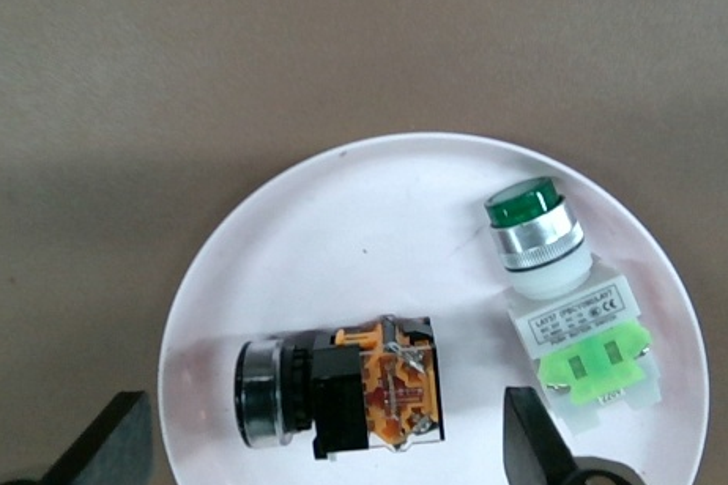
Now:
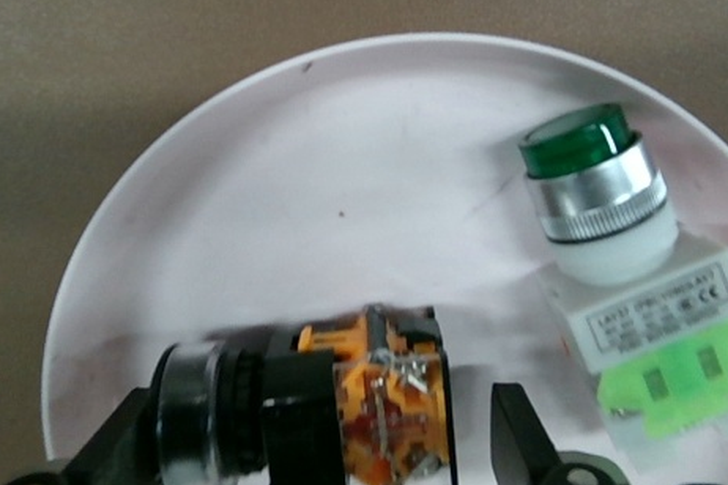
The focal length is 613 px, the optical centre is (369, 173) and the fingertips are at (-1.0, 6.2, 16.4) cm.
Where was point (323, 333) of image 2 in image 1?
[352, 334]
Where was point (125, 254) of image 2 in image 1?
[216, 278]
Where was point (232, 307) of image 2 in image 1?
[288, 317]
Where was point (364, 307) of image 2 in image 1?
[381, 317]
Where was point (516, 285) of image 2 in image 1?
[486, 301]
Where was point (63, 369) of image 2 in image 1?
[173, 358]
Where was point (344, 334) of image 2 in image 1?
[366, 334]
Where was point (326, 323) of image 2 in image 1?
[354, 328]
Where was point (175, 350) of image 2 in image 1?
[250, 345]
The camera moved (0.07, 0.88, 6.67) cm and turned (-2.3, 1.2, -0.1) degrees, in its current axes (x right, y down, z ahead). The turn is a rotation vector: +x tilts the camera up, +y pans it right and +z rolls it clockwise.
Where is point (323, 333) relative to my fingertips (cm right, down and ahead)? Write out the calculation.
Same point in image 1: (352, 334)
Lens distortion: small
With the camera's turn undone = (352, 334) rotated by (2.3, -1.2, 0.1) degrees = (339, 308)
Shift in y = 308 - 333 = -25 px
Pixels from centre = 308 - 173 = 135 px
Depth = (focal length × move down - pixels from centre × move ahead) / shift = (613 × 0.88 - 135 × 6.67) / (-25) = (539.44 - 900.45) / (-25) = -361.01 / (-25) = 14.4 cm
Right of the camera = (x - centre x) × depth / focal length = (323 - 369) × 14.4 / 613 = -1.1 cm
Down from the camera = (y - centre y) × depth / focal length = (333 - 173) × 14.4 / 613 = 3.8 cm
Offset = (right, down, depth) - fingertips = (-1.1, 3.8, 14.4) - (-1.0, 6.2, 16.4) = (-0.1, -2.4, -2.0) cm
If I closed now, would that point be between the fingertips? no
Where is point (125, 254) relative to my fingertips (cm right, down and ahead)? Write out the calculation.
Same point in image 1: (216, 278)
Lens distortion: small
With the camera's turn undone = (216, 278) rotated by (2.3, -1.2, 0.1) degrees = (203, 253)
Shift in x = 203 - 125 = 78 px
Pixels from centre = 203 - 369 = -166 px
Depth = (focal length × move right - pixels from centre × move ahead) / shift = (613 × 0.07 - (-166) × 6.67) / 78 = (42.91 - (-1107.22)) / 78 = 1150.13 / 78 = 14.7 cm
Right of the camera = (x - centre x) × depth / focal length = (125 - 369) × 14.7 / 613 = -5.9 cm
Down from the camera = (y - centre y) × depth / focal length = (254 - 173) × 14.7 / 613 = 1.9 cm
Offset = (right, down, depth) - fingertips = (-5.9, 1.9, 14.7) - (-1.0, 6.2, 16.4) = (-4.9, -4.3, -1.7) cm
If I closed now, would that point be between the fingertips? no
